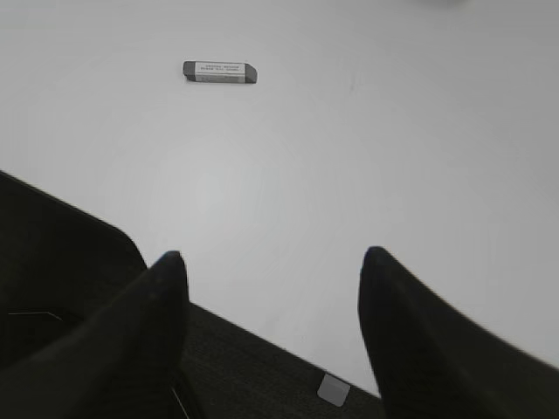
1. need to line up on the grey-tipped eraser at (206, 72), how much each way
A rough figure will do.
You'd go 0.06 m left and 0.01 m up.
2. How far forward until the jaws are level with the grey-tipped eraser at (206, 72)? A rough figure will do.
It's 0.29 m.
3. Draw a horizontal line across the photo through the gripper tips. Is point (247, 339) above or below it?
In the photo, point (247, 339) is below the gripper tips.
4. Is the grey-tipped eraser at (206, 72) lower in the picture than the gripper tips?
No.
